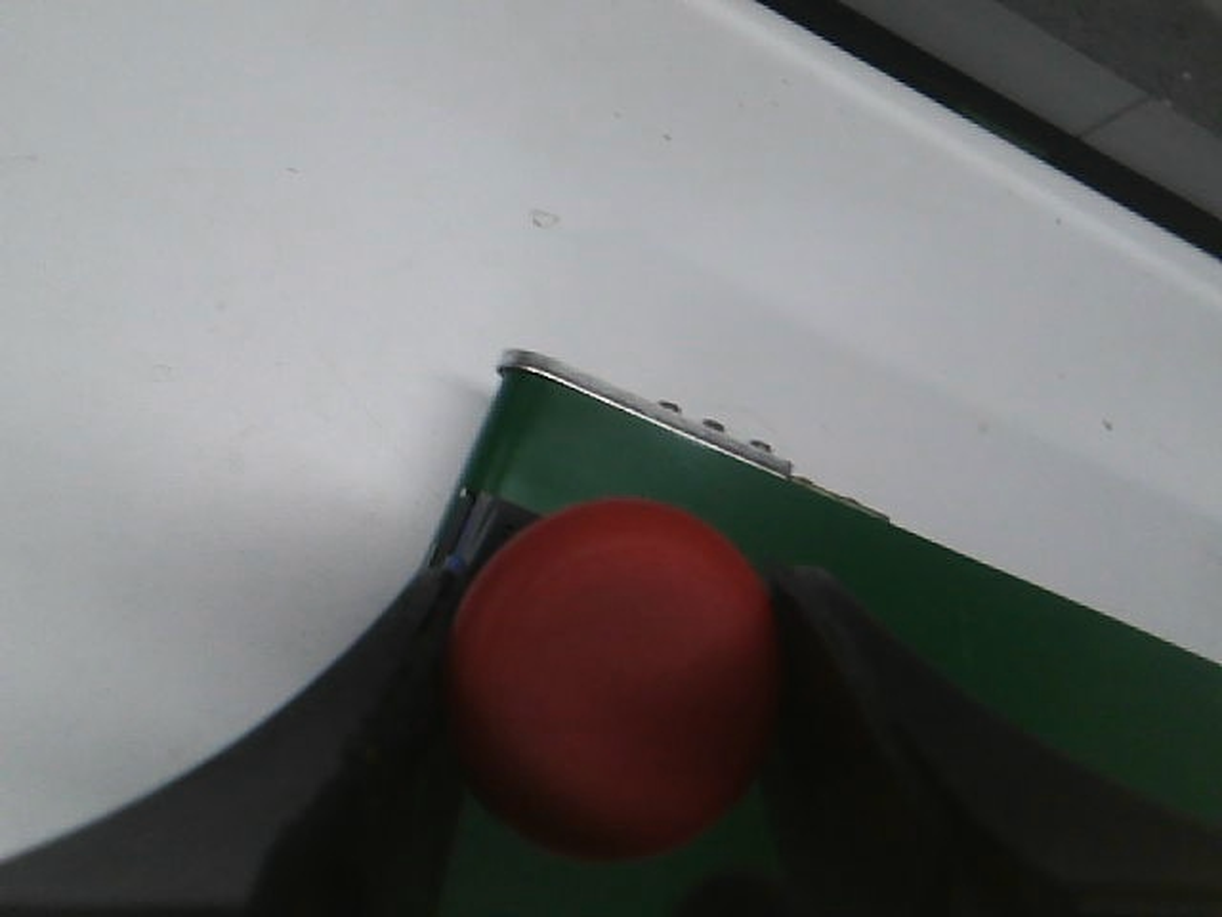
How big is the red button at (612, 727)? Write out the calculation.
True span ~ 3.9 cm
Edge pixels: (612, 499), (612, 856)
Apparent span = 856 - 499 = 357 px
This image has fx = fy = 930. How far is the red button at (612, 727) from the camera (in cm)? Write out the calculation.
Depth = focal length * true span / apparent span = 930 * 3.9 / 357 = 10.2 cm
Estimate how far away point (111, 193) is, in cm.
27.8
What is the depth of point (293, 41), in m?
0.302
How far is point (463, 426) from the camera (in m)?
0.296
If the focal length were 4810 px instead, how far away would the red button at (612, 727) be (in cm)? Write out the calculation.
Depth = focal length * true span / apparent span = 4810 * 3.9 / 357 = 52.5 cm
